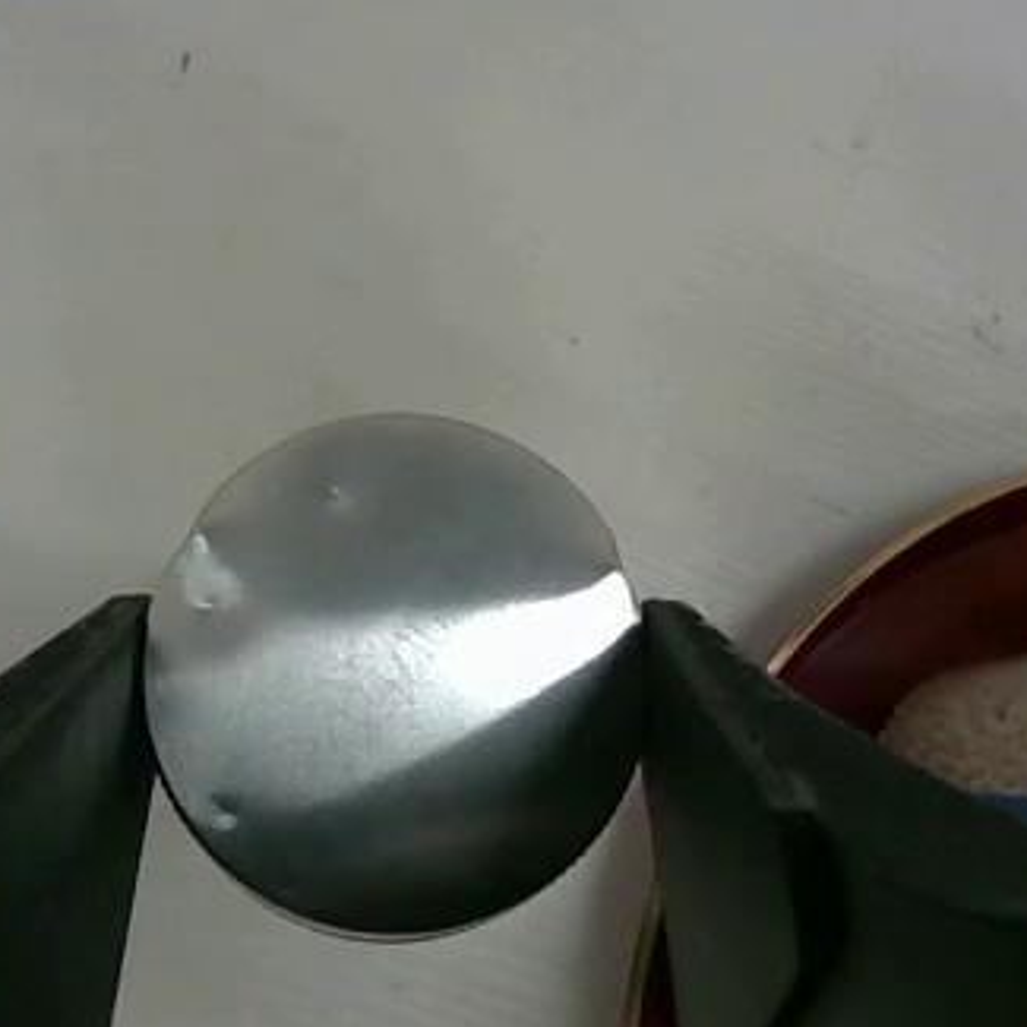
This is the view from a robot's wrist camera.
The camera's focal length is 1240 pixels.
Input: How wide must the gripper open to fit around the silver-lidded shaker at <396, 671>, in centimeters? Round it.
Output: Roughly 5 centimetres.
Input: Of the two, the silver-lidded shaker at <396, 671> and the red plate at <940, 589>, which is closest to the camera?
Output: The silver-lidded shaker is nearer the lens.
